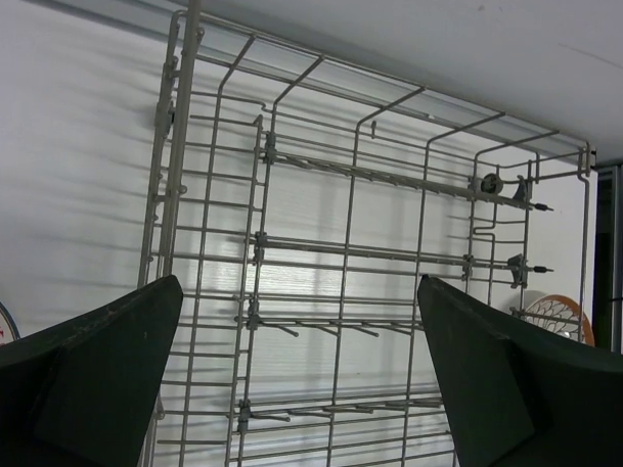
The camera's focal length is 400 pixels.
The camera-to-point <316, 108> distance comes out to 0.514 m.
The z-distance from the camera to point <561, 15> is 0.446 m.
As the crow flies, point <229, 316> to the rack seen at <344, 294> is 0.146 m.
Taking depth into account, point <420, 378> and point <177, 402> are 0.327 m apart.
